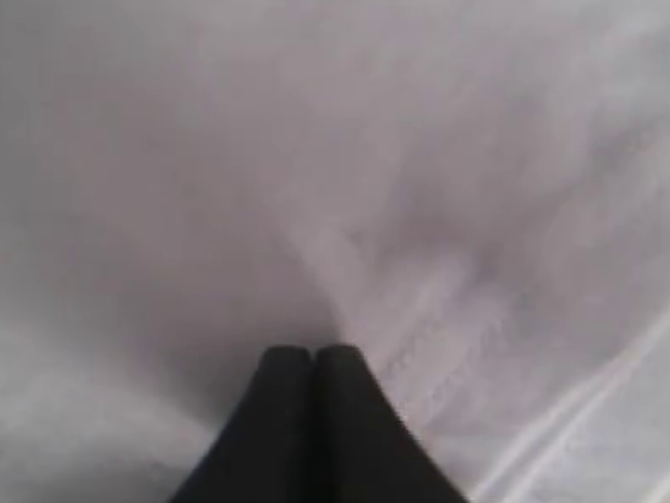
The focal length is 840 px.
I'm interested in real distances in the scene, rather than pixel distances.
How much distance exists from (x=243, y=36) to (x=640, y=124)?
0.181 feet

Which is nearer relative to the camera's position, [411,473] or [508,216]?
[411,473]

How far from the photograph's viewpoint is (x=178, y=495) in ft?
0.270

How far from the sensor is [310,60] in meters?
0.115

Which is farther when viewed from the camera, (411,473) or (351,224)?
(351,224)

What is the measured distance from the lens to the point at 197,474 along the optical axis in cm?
8.6

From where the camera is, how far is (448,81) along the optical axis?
4.55 inches

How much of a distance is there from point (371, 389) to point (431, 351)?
0.017 metres

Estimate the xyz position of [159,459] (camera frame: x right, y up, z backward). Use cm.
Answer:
(-2.4, -2.8, -11.8)

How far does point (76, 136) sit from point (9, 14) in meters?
0.018

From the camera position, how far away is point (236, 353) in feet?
0.385

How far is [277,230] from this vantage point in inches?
4.55

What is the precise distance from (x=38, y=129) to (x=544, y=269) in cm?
7.1

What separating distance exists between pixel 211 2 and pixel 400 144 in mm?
32

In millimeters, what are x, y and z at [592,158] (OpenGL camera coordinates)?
(35, 13, -116)

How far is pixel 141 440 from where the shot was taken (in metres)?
0.118

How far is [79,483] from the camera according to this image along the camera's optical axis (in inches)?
4.61

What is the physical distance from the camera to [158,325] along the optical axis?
4.56 inches

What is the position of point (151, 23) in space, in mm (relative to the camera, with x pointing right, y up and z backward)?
(-25, 30, -110)

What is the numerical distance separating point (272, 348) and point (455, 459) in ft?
0.094
